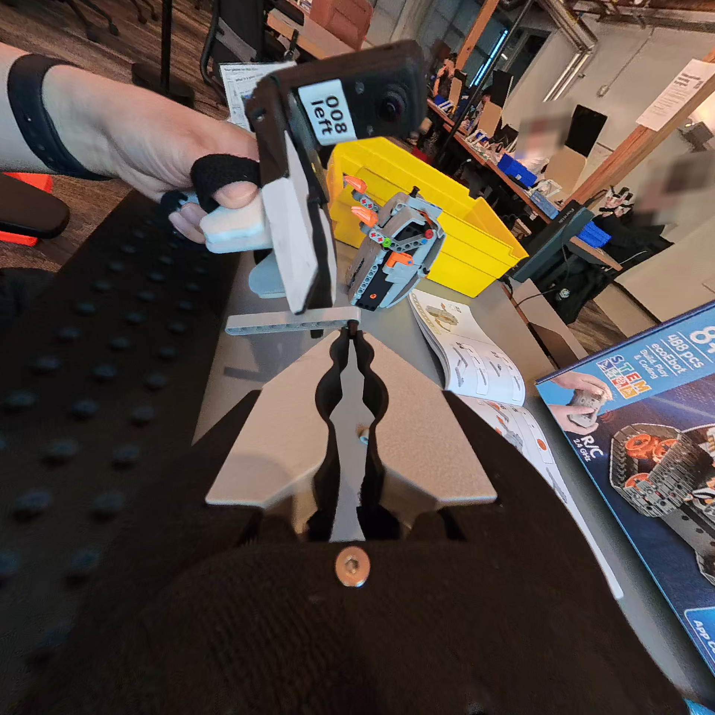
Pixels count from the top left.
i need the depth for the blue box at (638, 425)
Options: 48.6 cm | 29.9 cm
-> 29.9 cm
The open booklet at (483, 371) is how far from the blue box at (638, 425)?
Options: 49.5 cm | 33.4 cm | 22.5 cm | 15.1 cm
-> 15.1 cm
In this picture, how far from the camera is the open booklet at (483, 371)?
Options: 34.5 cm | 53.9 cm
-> 34.5 cm
